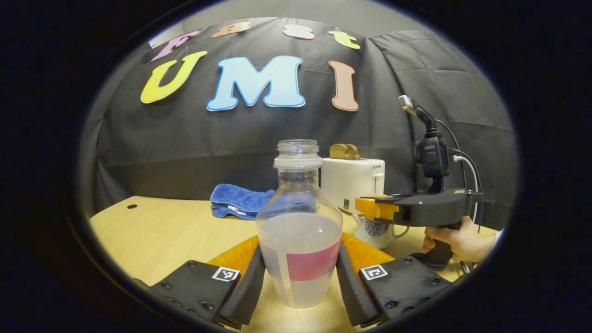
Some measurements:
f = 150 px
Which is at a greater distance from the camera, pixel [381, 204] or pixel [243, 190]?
pixel [243, 190]
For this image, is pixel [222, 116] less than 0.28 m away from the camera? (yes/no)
no
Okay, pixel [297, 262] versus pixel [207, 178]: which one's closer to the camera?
pixel [297, 262]
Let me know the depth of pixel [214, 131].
0.480 m
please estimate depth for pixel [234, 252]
0.095 m
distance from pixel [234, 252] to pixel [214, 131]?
0.524 m
